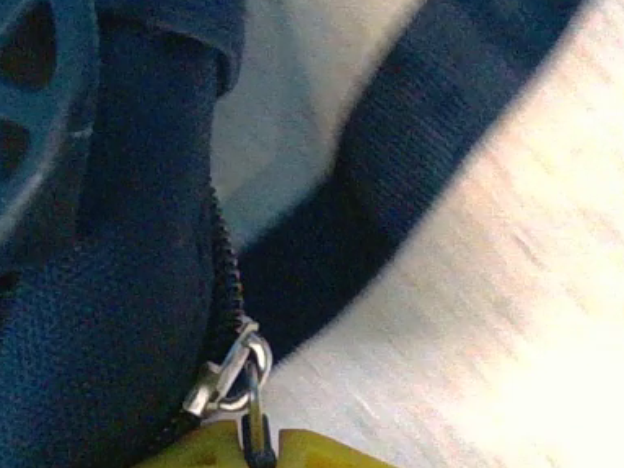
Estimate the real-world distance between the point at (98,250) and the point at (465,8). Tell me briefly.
It comes to 8.5 centimetres.
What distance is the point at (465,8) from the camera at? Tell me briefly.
Somewhere near 12.3 centimetres.
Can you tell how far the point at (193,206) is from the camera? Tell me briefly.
Its depth is about 8.5 centimetres.
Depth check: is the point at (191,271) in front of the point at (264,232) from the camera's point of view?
Yes
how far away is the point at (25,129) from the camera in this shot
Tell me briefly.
The depth is 7.2 centimetres.
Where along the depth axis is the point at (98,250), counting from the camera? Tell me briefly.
Around 7.6 centimetres.
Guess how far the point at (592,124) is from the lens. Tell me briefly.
12.1 centimetres or so.
